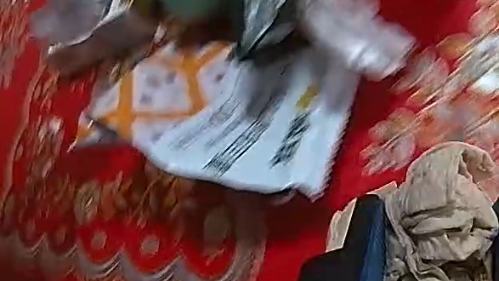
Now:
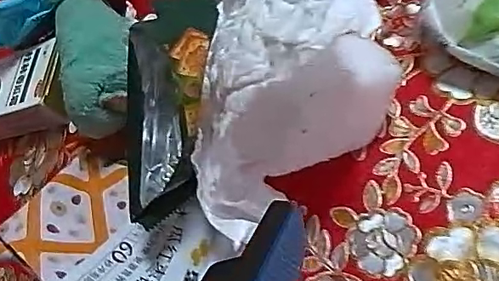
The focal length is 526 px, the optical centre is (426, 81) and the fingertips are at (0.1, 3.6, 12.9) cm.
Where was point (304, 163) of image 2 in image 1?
out of view
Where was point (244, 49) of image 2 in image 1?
out of view
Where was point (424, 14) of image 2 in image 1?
out of view
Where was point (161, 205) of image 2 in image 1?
[264, 54]
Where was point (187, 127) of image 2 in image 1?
out of view
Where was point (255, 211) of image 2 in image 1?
[368, 30]
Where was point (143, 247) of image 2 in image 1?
[244, 108]
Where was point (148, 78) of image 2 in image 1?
out of view
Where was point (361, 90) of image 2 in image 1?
out of view
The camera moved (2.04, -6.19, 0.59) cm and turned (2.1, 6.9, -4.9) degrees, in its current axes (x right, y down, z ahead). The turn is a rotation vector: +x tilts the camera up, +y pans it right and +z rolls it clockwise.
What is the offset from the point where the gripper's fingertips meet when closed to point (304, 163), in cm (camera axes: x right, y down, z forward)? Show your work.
Same point in image 1: out of view, so can't triangulate
Depth by eye: about 19.3 cm
Right of the camera: about -4.6 cm
Down from the camera: about 3.1 cm
Offset = (right, down, depth) - fingertips = (-4.6, 3.1, 19.3) - (0.1, 3.6, 12.9) = (-4.7, -0.5, 6.4) cm
Would the fingertips close on that exact spot? no
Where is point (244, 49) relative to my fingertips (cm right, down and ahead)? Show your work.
Same point in image 1: out of view, so can't triangulate
Depth by eye: about 18.2 cm
Right of the camera: about -6.6 cm
Down from the camera: about -1.1 cm
Offset = (right, down, depth) - fingertips = (-6.6, -1.1, 18.2) - (0.1, 3.6, 12.9) = (-6.7, -4.7, 5.3) cm
Would the fingertips close on that exact spot? no
